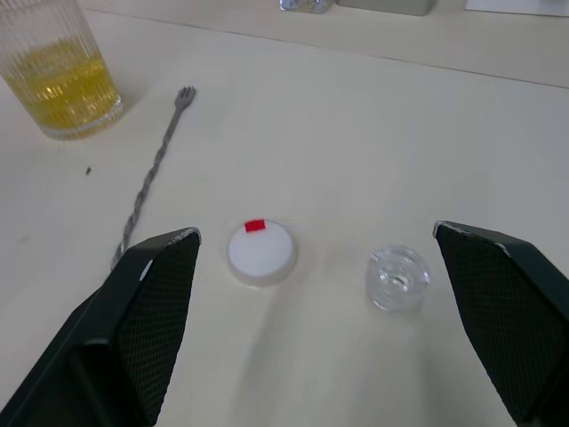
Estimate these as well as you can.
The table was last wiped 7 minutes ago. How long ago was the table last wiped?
The table was last wiped 7 minutes ago.
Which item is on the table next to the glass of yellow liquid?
A long grey twisted utensil with a small fork end is on the table next to the glass.
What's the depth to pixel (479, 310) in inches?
~3.1in
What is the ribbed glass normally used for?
Holding drinks
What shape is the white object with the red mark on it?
Round, like a disc
